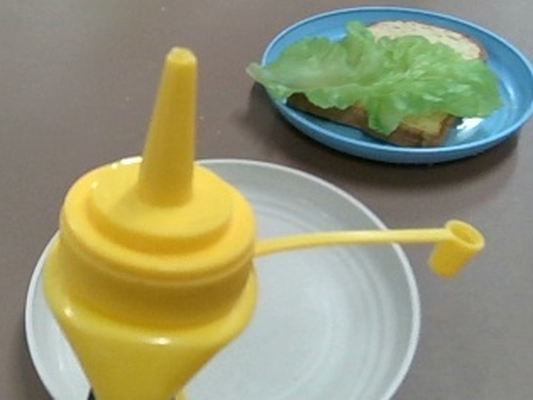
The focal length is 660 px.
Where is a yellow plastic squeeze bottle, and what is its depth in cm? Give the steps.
Pixel: (151, 287)
Endpoints: (63, 208), (238, 332)
Span in the image = sqrt((238 - 63)^2 + (332 - 208)^2) = 214 px
Real span: about 4.3 cm
Distance from the camera = focal length * real span / span in the image = 660 * 4.3 / 214 = 13.3 cm
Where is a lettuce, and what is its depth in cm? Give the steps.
Pixel: (410, 75)
Endpoints: (286, 48), (491, 112)
Span in the image = sqrt((491 - 286)^2 + (112 - 48)^2) = 215 px
Real span: about 14.6 cm
Distance from the camera = focal length * real span / span in the image = 660 * 14.6 / 215 = 44.8 cm
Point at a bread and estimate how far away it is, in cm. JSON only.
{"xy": [425, 129], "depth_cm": 43.9}
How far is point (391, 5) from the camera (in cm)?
62.5
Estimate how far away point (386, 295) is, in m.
0.344
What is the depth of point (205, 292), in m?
0.123
